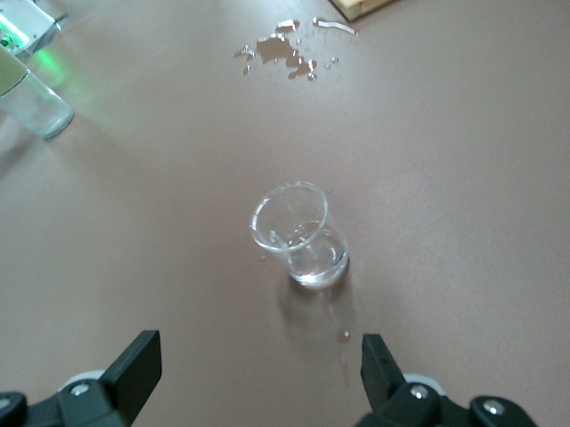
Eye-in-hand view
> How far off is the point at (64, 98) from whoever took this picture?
Around 633 mm
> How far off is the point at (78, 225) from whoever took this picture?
Around 384 mm
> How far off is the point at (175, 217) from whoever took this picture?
Around 329 mm
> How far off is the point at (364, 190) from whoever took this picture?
Around 264 mm
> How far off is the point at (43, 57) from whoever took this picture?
Around 857 mm
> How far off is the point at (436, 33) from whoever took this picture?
Around 337 mm
